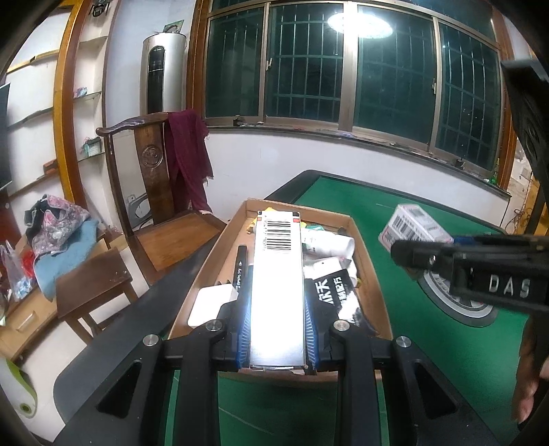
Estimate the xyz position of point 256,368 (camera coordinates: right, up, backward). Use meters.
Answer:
(-0.008, -0.059, -0.079)

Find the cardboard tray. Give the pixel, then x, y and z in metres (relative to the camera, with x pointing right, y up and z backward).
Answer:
[372, 284], at (0.120, -0.064, -0.237)

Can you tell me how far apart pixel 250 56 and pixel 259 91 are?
1.171 feet

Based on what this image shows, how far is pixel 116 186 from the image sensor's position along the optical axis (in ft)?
2.16

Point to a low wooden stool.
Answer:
(92, 278)

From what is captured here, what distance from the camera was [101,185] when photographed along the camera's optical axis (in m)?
1.23

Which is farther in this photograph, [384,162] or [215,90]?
[215,90]

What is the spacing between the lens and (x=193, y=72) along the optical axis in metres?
1.28

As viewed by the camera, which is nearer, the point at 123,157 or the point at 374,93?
the point at 374,93

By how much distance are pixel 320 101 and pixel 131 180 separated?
1615mm

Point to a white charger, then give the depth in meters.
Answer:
[211, 305], 0.185 meters

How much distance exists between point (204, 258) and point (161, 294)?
3.51 inches

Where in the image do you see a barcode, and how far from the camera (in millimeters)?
(279, 235), 118 millimeters

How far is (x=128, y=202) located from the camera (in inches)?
57.24

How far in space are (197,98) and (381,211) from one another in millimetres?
1709

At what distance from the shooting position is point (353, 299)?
0.608 ft

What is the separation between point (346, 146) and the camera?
1208mm

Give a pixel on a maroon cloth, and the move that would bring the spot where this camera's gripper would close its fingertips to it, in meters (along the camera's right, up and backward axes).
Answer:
[187,154], offset (-0.389, 0.381, -0.698)

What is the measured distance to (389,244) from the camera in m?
0.14

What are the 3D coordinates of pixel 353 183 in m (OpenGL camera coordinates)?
(0.263, 0.167, -0.663)

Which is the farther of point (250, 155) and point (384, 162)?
point (250, 155)

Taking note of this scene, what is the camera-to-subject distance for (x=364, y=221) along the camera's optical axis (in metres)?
0.43
